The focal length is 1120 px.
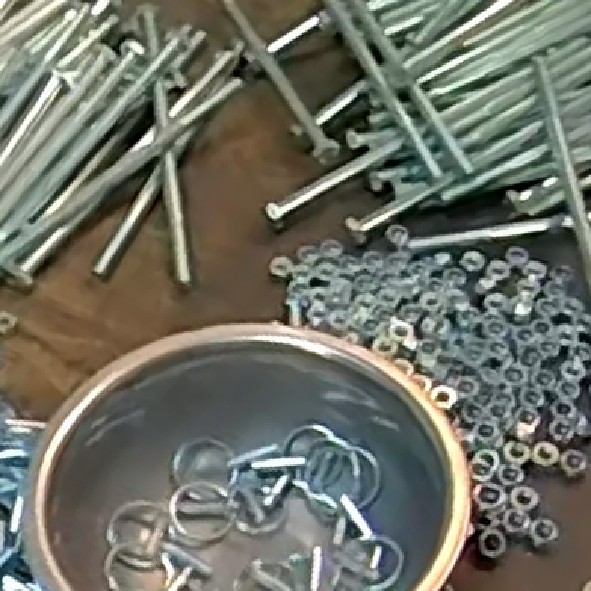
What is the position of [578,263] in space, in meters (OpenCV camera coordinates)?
(0.158, -0.018, 0.627)

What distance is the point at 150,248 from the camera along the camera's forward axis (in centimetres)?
66.2

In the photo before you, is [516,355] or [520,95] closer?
[516,355]

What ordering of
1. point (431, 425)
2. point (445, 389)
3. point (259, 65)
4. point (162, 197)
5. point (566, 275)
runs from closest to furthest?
point (431, 425)
point (445, 389)
point (566, 275)
point (162, 197)
point (259, 65)

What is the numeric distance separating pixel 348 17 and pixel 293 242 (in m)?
0.181

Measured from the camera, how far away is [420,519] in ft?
1.622

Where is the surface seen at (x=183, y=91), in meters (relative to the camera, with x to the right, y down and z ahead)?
(-0.074, -0.135, 0.762)

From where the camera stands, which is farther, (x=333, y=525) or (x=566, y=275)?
(x=566, y=275)

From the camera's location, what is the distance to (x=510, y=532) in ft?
1.670

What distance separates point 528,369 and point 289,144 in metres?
0.231

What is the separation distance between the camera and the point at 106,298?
2.085 feet

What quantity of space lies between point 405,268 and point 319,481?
160 mm

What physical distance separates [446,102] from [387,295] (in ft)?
0.519

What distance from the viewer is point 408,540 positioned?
490 mm

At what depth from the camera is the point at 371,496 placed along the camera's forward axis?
1.679 feet

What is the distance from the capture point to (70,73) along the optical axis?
0.716 metres

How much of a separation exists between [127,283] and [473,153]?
8.68 inches

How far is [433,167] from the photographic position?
0.674 m

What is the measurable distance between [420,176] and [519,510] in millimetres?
236

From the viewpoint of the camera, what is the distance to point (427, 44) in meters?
0.730

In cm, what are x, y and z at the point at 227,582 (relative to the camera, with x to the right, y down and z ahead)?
(-3.0, 12.7, 49.3)

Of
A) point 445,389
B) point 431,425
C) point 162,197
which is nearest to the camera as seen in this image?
point 431,425

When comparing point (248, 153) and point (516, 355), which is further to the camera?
point (248, 153)
